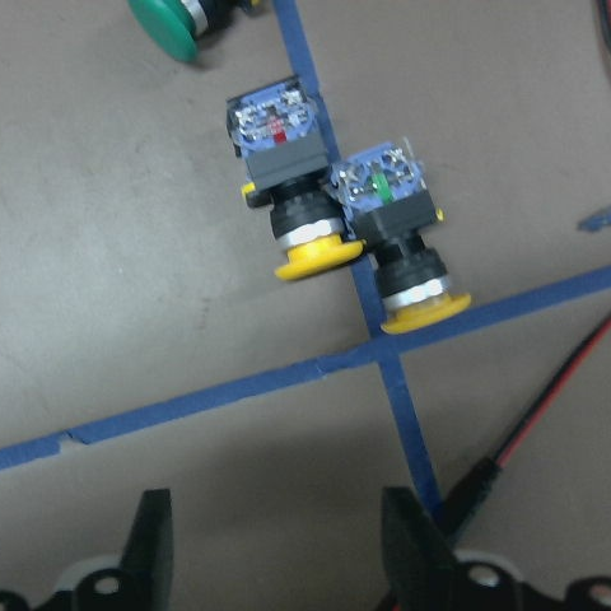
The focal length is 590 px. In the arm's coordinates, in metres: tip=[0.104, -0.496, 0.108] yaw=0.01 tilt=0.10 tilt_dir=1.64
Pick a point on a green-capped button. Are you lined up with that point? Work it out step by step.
Green-capped button: pixel (167, 22)
Spot straight below the gripper: (259, 427)
Error right in the image ~ -0.034 m
Error up in the image ~ 0.172 m
Image right, in the arm's axes = (cos(yaw), sin(yaw)) = (cos(0.01), sin(0.01)) = (1.000, 0.010)
Image up, in the arm's axes = (-sin(yaw), cos(yaw)) = (-0.010, 1.000)
Move = error right * image right + error up * image up = -0.034 * (1.000, 0.010) + 0.172 * (-0.010, 1.000) = (-0.036, 0.172) m
Goal = tip + move = (0.104, -0.496) + (-0.036, 0.172) = (0.068, -0.324) m
Distance to move = sqrt((-0.036)**2 + 0.172**2) = 0.176 m
Lined up (within 0.02 m)? 0.176 >= 0.02, so no
